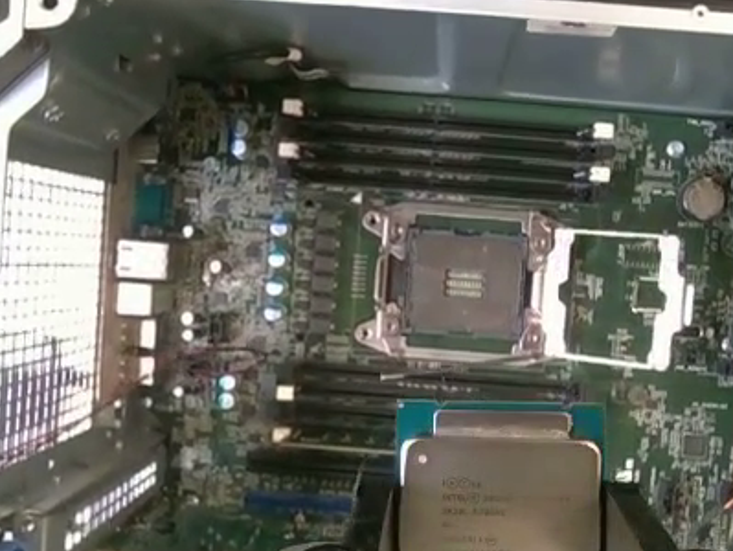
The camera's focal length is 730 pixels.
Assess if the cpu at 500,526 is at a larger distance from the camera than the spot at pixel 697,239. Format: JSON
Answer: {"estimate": false}
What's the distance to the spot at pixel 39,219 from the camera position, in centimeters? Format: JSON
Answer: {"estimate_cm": 28.5}
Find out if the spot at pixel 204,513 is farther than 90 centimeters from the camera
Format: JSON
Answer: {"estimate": false}
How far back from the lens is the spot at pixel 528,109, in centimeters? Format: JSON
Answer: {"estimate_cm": 35.1}
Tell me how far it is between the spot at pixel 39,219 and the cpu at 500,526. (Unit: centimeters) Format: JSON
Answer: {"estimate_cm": 21.4}
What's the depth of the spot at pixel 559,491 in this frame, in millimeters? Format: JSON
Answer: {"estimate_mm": 151}
